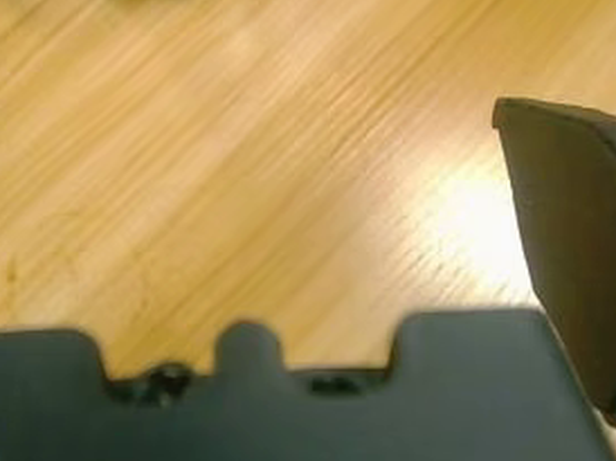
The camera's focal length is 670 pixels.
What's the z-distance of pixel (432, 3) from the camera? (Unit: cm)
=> 29.8cm.
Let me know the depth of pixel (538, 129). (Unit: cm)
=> 11.0cm.
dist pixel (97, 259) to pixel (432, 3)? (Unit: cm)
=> 18.3cm.
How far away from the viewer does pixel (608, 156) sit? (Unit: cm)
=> 9.3cm.
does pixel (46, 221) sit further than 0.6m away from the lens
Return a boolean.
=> False
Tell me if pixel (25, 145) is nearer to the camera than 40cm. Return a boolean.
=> True
